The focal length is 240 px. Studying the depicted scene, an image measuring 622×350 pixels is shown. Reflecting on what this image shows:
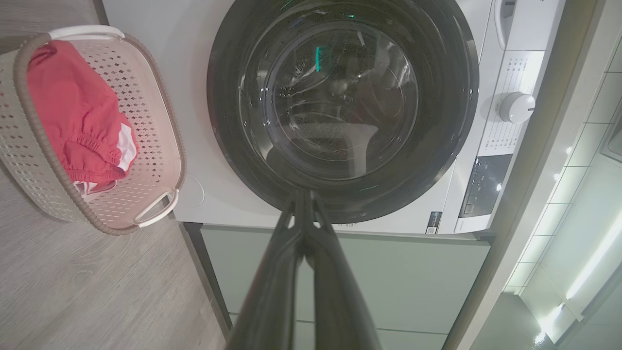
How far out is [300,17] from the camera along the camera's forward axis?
0.401 meters

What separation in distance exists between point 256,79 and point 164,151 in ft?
0.847

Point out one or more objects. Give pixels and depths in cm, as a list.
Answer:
- basket [160,141]: 50.8 cm
- door [340,102]: 50.1 cm
- clothes [73,116]: 34.8 cm

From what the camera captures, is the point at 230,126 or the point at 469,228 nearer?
the point at 230,126

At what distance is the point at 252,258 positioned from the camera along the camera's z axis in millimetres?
733

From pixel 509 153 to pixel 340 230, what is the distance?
0.413 meters

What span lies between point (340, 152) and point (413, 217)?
23.8cm

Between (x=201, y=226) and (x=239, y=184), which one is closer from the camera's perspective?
(x=239, y=184)

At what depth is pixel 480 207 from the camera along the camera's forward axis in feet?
1.812

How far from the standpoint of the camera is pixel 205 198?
2.063 ft

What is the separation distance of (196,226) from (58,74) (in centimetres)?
52.7

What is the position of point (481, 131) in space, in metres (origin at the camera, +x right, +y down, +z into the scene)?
(0.342, -0.105, 0.467)

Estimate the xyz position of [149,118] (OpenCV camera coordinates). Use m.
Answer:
(-0.336, -0.137, 0.485)

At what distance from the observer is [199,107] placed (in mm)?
509

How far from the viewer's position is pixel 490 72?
16.76 inches

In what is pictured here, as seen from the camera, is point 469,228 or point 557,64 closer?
point 557,64

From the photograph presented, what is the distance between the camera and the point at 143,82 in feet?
1.460

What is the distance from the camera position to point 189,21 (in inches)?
17.11
